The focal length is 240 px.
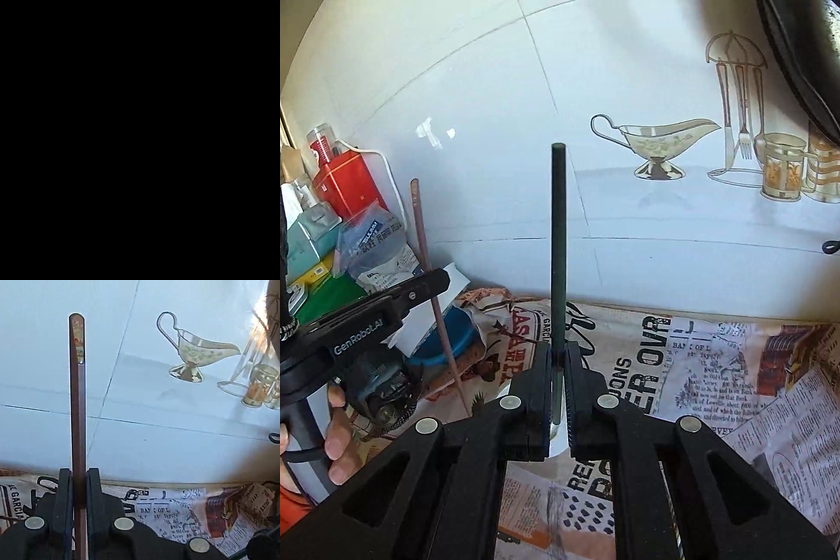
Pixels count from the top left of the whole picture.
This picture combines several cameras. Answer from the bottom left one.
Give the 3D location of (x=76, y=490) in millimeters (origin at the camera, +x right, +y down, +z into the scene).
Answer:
(-28, 32, 106)

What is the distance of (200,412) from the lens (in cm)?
36.0

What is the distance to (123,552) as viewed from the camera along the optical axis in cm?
7.1

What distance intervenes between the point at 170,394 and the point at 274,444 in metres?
0.31

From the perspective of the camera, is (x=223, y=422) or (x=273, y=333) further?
(x=223, y=422)

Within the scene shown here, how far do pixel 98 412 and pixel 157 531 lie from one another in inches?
9.72

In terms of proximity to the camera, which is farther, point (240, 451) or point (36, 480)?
point (240, 451)

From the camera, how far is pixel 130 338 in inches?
10.39

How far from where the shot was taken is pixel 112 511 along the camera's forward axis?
3.42 inches

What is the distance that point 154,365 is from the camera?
0.29 metres

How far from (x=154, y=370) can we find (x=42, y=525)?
0.821 ft

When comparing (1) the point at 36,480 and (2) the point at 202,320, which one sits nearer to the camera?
(2) the point at 202,320

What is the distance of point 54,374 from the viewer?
267 mm

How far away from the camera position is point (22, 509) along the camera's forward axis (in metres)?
0.34

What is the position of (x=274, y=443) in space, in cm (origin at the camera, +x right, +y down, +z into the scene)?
(29.9, 5.1, 47.2)

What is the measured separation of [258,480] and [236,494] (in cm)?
7.8

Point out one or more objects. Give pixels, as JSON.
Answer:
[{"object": "brown chopstick", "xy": [77, 437]}]

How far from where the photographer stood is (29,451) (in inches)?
12.91
